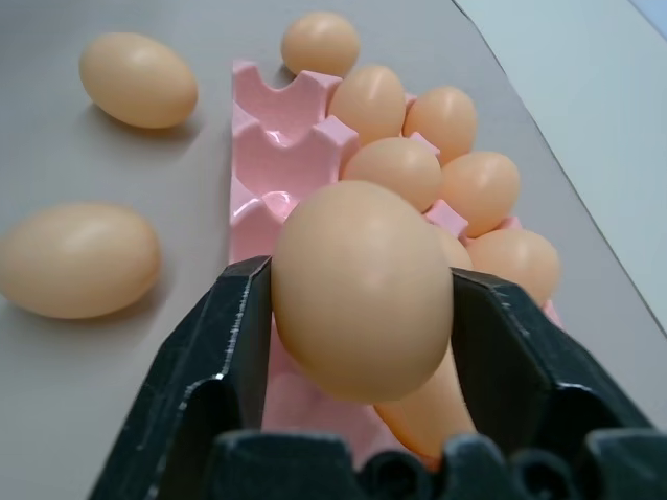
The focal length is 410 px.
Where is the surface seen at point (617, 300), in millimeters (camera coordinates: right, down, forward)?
(167, 30, 243)

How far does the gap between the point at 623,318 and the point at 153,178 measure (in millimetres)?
263

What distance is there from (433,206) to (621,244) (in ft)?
0.572

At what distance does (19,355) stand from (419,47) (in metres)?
0.318

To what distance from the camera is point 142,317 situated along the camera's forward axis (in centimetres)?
15.0

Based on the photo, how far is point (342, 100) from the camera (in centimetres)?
20.3

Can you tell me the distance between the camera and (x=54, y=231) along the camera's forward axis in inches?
4.97

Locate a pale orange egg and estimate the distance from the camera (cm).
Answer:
[361,287], 8.4 cm

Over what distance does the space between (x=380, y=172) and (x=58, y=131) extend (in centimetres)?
14.4

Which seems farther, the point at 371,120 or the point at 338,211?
the point at 371,120

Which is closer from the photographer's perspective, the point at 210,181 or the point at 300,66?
the point at 210,181

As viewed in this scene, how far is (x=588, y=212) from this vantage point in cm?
28.0

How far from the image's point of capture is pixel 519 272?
0.546ft

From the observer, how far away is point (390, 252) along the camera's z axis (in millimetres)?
88

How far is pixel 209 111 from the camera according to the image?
0.712 ft

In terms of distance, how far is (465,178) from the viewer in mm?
192

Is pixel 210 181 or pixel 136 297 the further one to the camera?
pixel 210 181

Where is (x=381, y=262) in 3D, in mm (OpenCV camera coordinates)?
(10, 2, 86)
